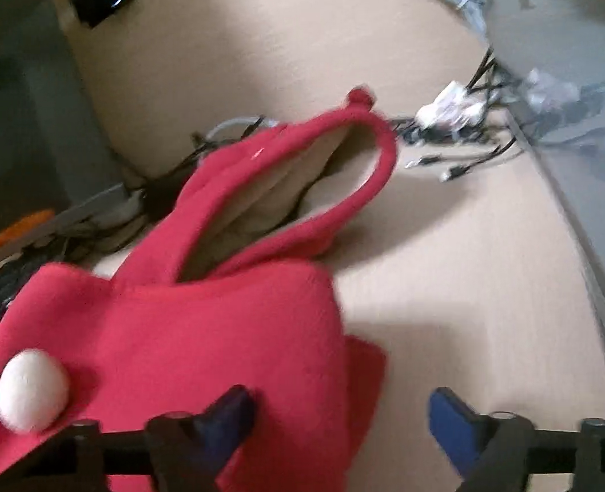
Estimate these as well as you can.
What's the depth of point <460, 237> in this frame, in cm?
33.6

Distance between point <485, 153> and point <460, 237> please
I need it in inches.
5.0

